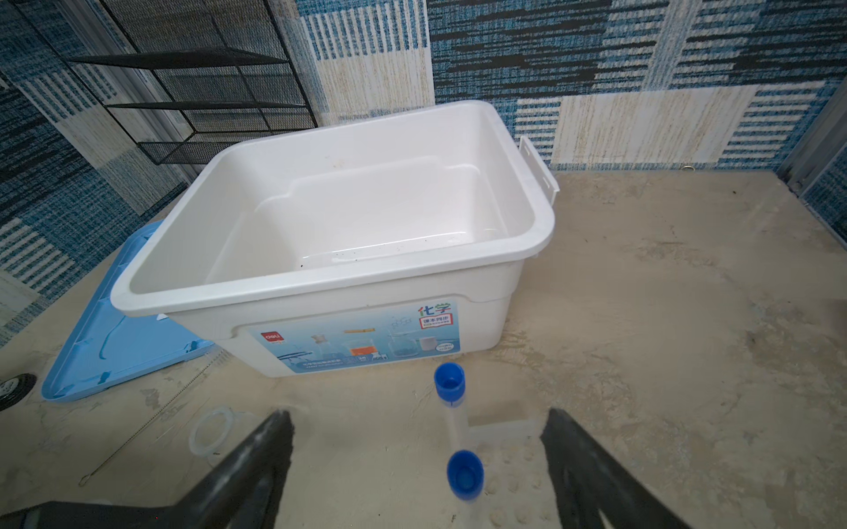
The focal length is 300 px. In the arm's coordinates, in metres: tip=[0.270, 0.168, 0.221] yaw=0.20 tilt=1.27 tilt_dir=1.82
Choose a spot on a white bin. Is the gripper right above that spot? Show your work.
White bin: pixel (342, 245)
Spot straight below the gripper: (456, 525)
Gap right in the picture ≈ -0.141 m
Gap up in the picture ≈ 0.309 m
Picture right, in the arm's axes = (cos(yaw), sin(yaw)) = (cos(0.20), sin(0.20)) = (0.980, 0.199)
Picture up, in the arm's axes = (-sin(yaw), cos(yaw)) = (-0.199, 0.980)
Move = gap right × picture right + gap up × picture up = -0.141 × (0.980, 0.199) + 0.309 × (-0.199, 0.980) = (-0.200, 0.275) m
Target = tip + move = (0.270, 0.168) + (-0.200, 0.275) = (0.070, 0.443) m
Length of the move = √((-0.200)² + 0.275²) = 0.340 m
Lined up (within 0.02 m)? 0.340 ≥ 0.02, so no
